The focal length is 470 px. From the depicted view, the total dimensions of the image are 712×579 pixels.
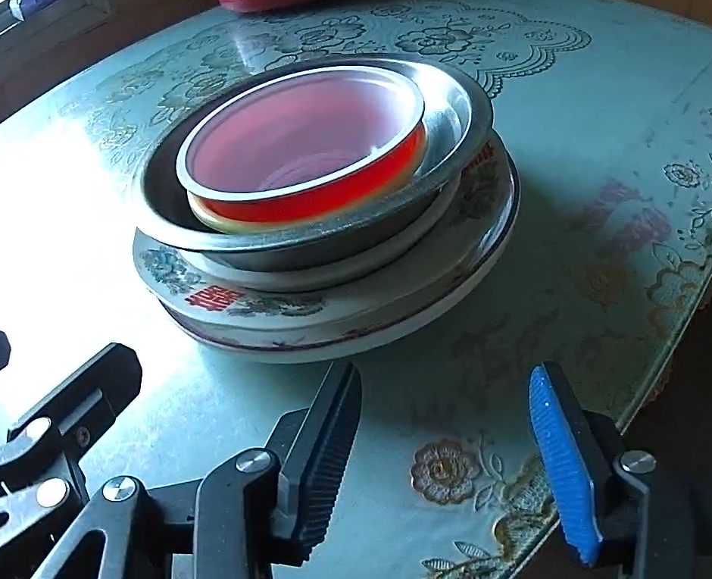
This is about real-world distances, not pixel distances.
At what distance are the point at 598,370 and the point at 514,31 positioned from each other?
1.436 ft

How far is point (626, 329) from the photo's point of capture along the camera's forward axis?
187mm

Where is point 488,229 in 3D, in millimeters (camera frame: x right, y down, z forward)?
(55, -25, 186)

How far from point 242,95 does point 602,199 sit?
0.712 ft

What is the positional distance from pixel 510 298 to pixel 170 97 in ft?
1.489

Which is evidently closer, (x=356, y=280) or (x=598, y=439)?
(x=598, y=439)

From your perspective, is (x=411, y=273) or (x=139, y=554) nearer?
(x=139, y=554)

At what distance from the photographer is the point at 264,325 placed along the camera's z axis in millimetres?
170

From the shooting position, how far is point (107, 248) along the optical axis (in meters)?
0.303

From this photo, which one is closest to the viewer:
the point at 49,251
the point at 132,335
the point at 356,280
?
the point at 356,280

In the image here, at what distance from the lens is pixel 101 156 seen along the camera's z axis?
0.413 m

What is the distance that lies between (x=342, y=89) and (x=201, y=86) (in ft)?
1.066

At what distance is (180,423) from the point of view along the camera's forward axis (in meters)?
0.203

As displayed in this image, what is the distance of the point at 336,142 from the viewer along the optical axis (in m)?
0.244

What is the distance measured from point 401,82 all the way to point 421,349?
0.127m

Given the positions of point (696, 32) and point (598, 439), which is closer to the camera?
point (598, 439)

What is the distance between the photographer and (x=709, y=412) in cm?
82.2

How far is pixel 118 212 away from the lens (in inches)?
13.13

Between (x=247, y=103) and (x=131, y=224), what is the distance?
146mm

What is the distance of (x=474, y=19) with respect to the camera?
49.8cm

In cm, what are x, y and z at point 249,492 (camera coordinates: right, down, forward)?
(-2.0, 3.6, 7.6)

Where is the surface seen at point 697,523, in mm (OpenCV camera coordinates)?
(56, 43, 57)

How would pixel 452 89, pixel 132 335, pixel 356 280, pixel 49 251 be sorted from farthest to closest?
pixel 49 251
pixel 132 335
pixel 452 89
pixel 356 280
